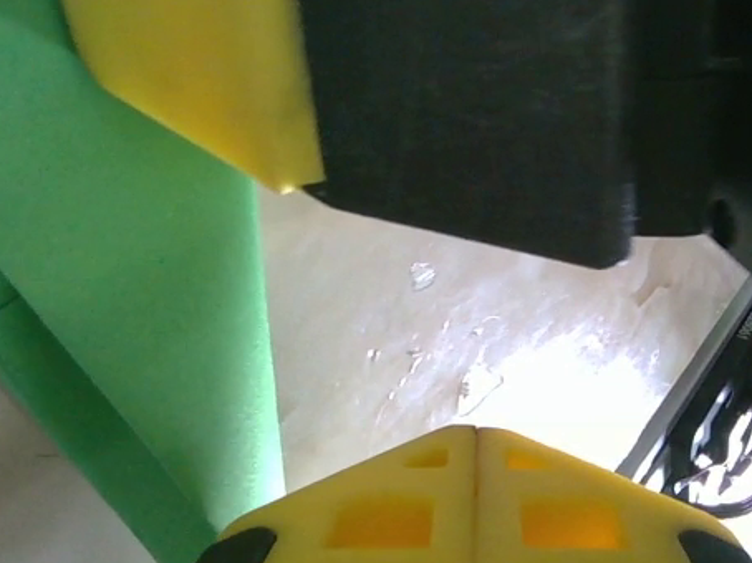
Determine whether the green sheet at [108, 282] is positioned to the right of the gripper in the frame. no
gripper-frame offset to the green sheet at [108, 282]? 52 mm left, 24 mm up and 9 mm forward
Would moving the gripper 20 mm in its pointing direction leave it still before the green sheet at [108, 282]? no
